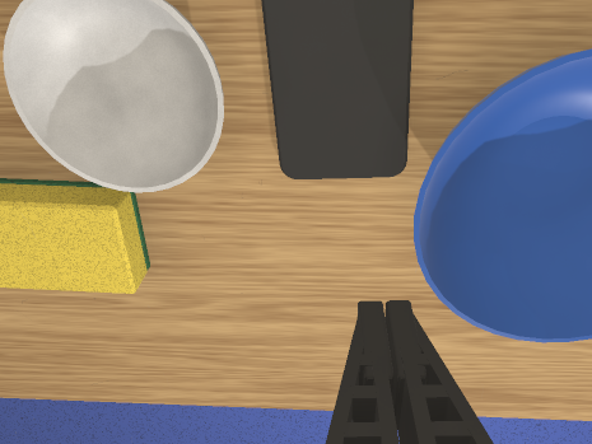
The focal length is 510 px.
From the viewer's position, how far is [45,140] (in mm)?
279

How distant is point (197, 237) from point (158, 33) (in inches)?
5.09

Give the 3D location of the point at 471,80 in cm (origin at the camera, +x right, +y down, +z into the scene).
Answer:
(9.5, -7.6, 27.0)

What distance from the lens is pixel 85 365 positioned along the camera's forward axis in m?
0.420

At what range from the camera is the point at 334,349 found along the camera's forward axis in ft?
1.263

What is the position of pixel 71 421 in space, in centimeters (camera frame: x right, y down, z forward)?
(-65.5, 58.8, 150.2)

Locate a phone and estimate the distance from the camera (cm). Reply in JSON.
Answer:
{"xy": [339, 51], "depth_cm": 26.2}

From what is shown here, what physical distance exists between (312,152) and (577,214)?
0.544ft

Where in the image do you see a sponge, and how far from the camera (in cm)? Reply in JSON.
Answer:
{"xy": [52, 234], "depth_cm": 31.3}

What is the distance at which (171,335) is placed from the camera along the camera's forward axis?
39.3 cm

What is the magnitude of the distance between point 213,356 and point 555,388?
27.3cm

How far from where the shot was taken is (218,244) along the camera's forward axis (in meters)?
0.344

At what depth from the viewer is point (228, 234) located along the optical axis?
0.338 meters

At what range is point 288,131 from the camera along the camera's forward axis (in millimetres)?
288

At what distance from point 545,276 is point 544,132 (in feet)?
0.295

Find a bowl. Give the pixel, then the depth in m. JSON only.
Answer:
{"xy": [582, 195], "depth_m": 0.294}

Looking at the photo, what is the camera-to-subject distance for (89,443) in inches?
61.12
